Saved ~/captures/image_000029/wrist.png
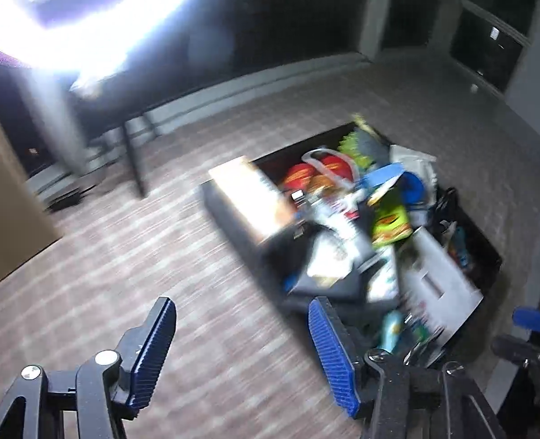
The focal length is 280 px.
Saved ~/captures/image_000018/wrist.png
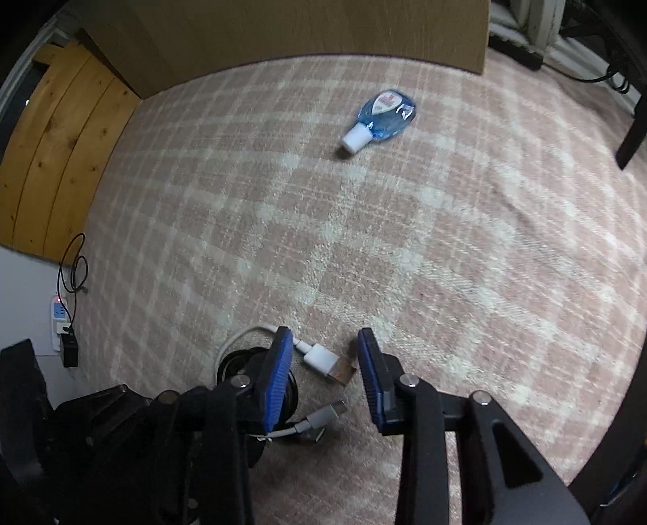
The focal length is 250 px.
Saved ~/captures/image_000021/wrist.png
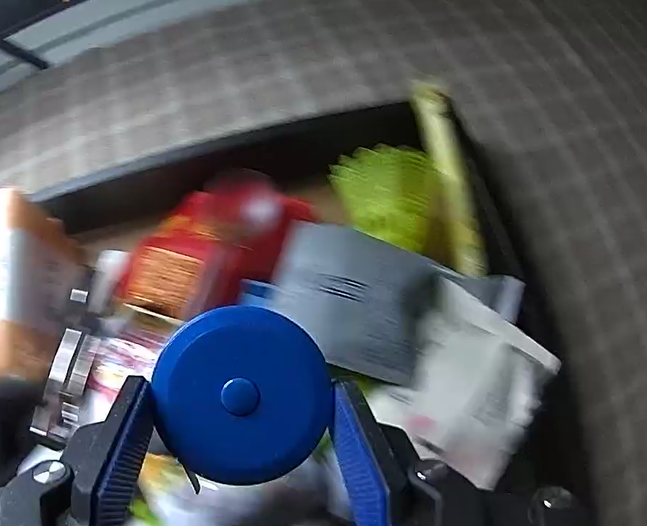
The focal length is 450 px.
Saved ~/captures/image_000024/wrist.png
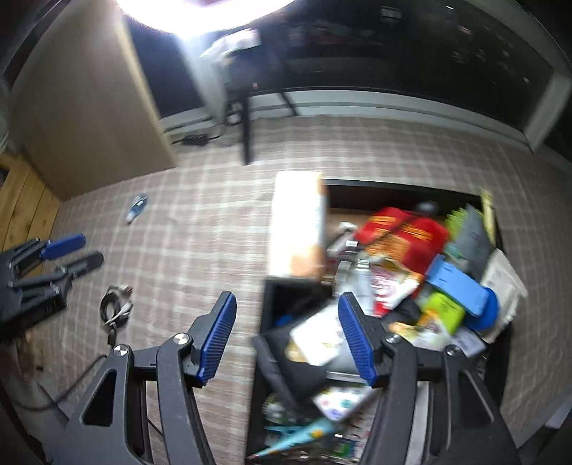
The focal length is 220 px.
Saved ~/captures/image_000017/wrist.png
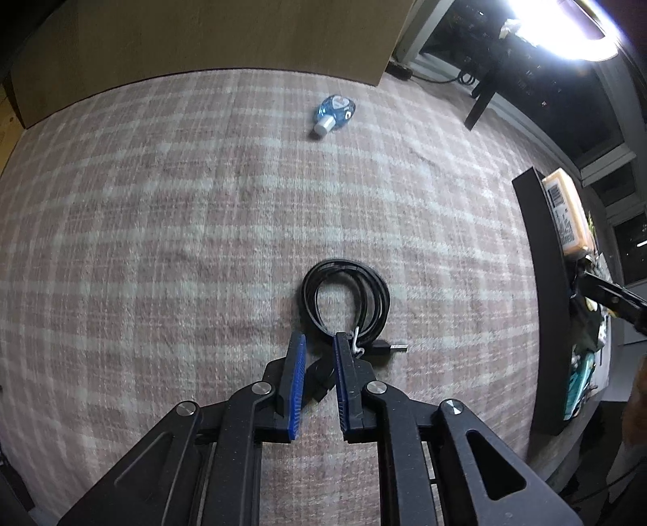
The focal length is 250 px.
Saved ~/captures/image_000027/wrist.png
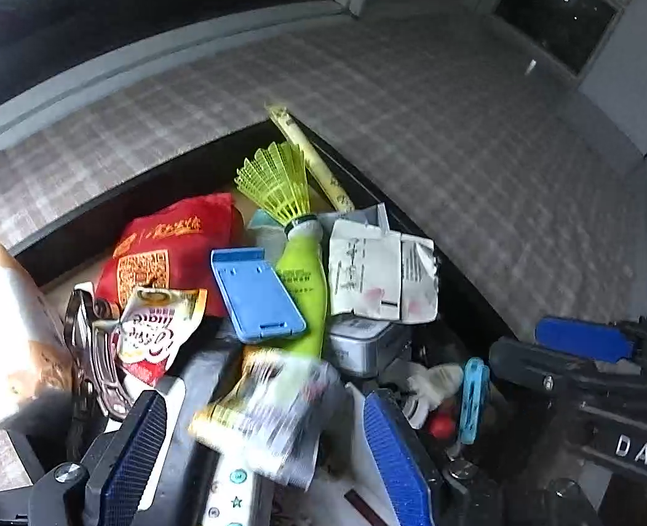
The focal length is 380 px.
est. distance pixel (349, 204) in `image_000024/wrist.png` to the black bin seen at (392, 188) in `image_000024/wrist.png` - 2 inches
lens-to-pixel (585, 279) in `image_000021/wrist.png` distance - 10 inches
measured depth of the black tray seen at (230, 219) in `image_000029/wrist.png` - 11 inches
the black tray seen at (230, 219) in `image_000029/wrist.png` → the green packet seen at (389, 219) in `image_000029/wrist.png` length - 7 inches
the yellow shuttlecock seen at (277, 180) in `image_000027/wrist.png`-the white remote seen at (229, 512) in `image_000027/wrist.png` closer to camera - the white remote
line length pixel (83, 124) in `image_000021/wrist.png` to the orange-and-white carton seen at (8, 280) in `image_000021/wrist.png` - 7 inches
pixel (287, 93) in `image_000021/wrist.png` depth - 12 inches
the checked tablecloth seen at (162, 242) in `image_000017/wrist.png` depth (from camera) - 5 inches
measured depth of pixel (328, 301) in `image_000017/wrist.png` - 6 inches
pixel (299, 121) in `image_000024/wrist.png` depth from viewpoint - 14 inches
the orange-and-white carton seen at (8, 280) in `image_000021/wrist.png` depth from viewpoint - 6 inches
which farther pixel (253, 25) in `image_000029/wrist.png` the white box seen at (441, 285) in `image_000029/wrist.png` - pixel (253, 25) in `image_000029/wrist.png`
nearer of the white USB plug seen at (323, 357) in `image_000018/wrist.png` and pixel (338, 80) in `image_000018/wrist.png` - the white USB plug seen at (323, 357) in `image_000018/wrist.png`
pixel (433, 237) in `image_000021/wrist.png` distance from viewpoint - 9 inches
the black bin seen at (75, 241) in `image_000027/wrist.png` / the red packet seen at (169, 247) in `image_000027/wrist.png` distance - 3 inches
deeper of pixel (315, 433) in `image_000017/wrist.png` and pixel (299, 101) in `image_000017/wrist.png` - pixel (299, 101) in `image_000017/wrist.png`
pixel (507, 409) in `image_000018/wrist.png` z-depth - 4 inches
